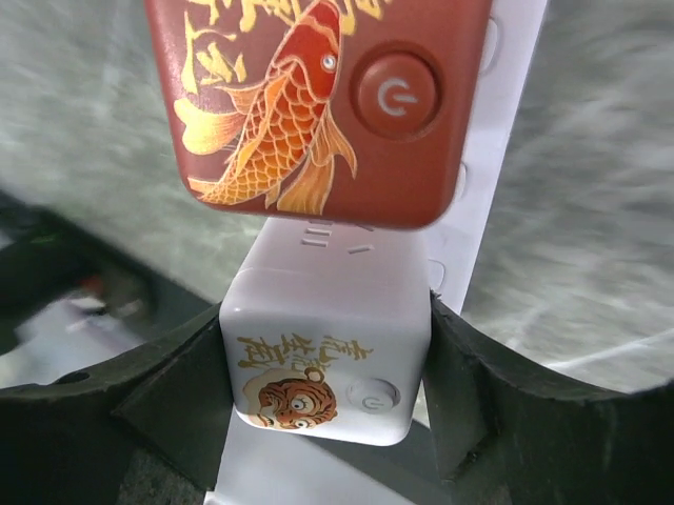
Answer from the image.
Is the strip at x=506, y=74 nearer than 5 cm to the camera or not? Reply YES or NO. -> NO
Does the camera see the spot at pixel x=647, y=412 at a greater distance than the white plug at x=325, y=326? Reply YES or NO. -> NO
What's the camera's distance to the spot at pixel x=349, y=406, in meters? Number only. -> 0.117
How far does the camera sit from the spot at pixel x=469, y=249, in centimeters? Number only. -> 15.5
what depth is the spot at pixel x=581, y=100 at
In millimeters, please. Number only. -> 143
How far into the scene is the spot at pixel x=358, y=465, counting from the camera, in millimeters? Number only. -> 379
